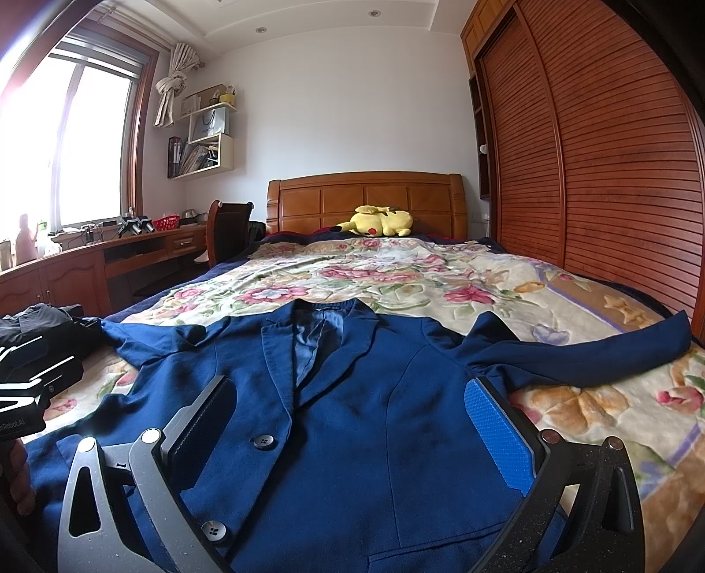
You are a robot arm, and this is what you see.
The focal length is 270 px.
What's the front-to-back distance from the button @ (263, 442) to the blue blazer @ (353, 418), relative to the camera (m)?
0.04 m behind.
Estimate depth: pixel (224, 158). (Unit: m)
Pixel (224, 158) sits about 1.69 m away.
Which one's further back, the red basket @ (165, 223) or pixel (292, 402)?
The red basket @ (165, 223).
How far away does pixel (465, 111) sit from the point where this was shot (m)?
I'd say 1.57 m.
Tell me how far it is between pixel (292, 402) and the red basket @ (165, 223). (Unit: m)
Around 1.82 m.
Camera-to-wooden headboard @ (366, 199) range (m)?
Estimated at 1.77 m.
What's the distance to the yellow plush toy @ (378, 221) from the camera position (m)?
Maybe 1.59 m.
